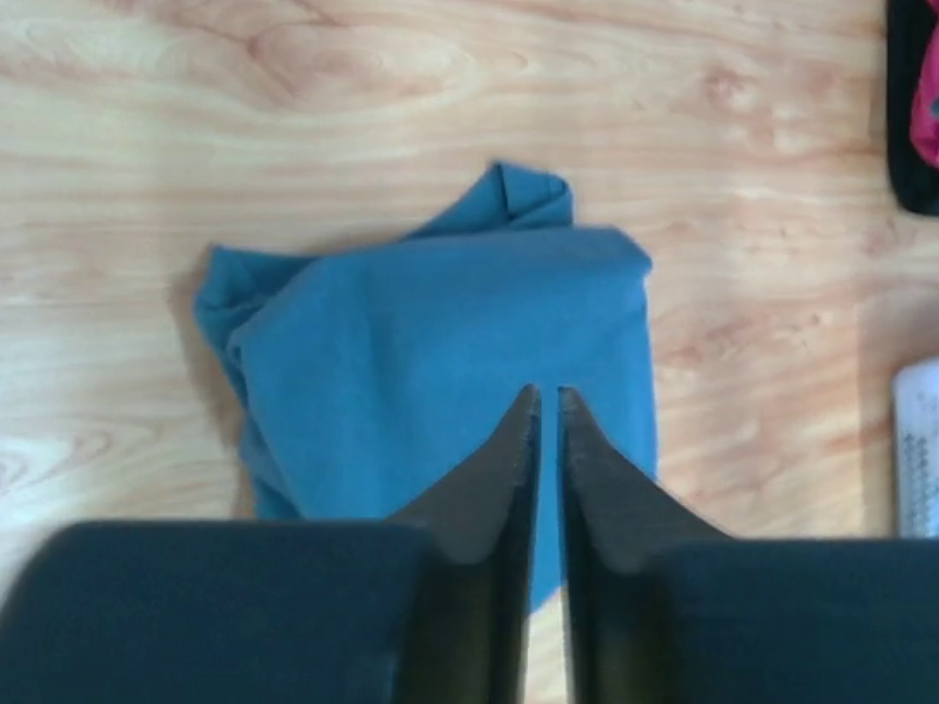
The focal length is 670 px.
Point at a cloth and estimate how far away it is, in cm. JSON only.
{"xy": [376, 362], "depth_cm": 29.9}
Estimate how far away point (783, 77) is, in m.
0.518
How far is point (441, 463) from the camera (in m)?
0.317
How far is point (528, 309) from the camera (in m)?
0.333
